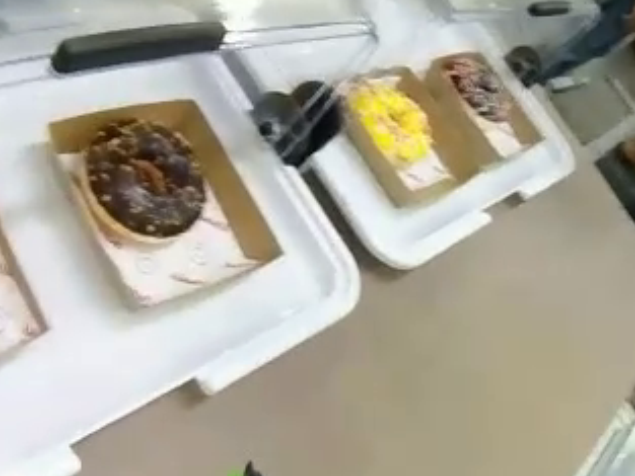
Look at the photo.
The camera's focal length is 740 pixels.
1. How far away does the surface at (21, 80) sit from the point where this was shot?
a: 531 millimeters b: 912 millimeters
a
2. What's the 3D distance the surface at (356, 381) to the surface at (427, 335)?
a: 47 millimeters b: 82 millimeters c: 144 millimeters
c
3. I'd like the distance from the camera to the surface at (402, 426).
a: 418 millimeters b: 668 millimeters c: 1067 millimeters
b
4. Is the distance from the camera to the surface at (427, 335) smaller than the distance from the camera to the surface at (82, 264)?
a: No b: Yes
a
